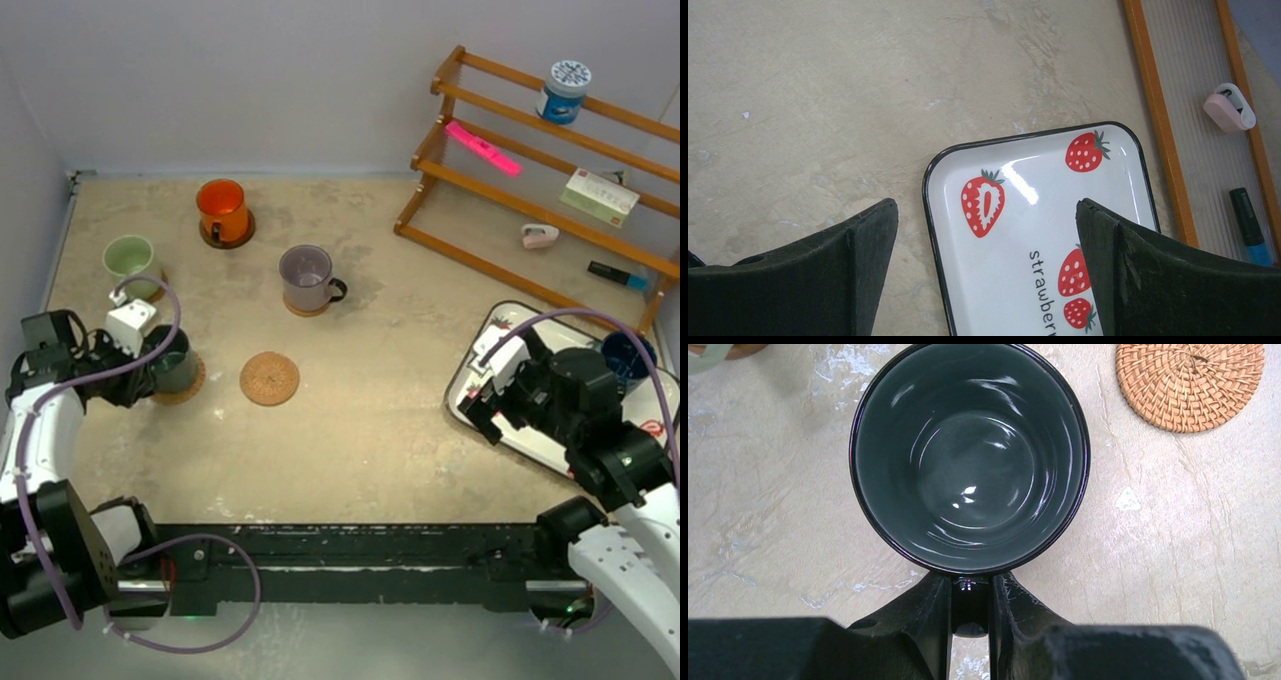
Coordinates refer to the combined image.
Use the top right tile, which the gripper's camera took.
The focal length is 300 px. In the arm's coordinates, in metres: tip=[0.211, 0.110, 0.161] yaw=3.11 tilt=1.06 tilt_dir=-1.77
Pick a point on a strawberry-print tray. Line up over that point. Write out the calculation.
Strawberry-print tray: at (1023, 232)
Going straight down, the gripper lands at: (942, 210)
Error right in the image ≈ 0.088 m
Error up in the image ≈ -0.022 m
Image right, in the arm's axes = (cos(yaw), sin(yaw)) = (cos(3.11), sin(3.11)) = (-1.000, 0.032)
Image up, in the arm's axes = (-sin(yaw), cos(yaw)) = (-0.032, -1.000)
Move = error right × image right + error up × image up = 0.088 × (-1.000, 0.032) + (-0.022) × (-0.032, -1.000) = (-0.087, 0.025) m
Target = tip + move = (0.211, 0.110) + (-0.087, 0.025) = (0.124, 0.135) m
Length of the move = √((-0.087)² + 0.025²) = 0.091 m
Lined up to begin with (within 0.02 m)? 0.091 ≥ 0.02, so no
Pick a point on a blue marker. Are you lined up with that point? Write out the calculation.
Blue marker: at (1247, 224)
Going straight down, the gripper lands at: (942, 210)
Error right in the image ≈ 0.392 m
Error up in the image ≈ -0.017 m
Image right, in the arm's axes = (cos(yaw), sin(yaw)) = (cos(3.11), sin(3.11)) = (-1.000, 0.032)
Image up, in the arm's axes = (-sin(yaw), cos(yaw)) = (-0.032, -1.000)
Move = error right × image right + error up × image up = 0.392 × (-1.000, 0.032) + (-0.017) × (-0.032, -1.000) = (-0.391, 0.030) m
Target = tip + move = (0.211, 0.110) + (-0.391, 0.030) = (-0.180, 0.140) m
Length of the move = √((-0.391)² + 0.030²) = 0.392 m
Lined up (within 0.02 m)? 0.392 ≥ 0.02, so no
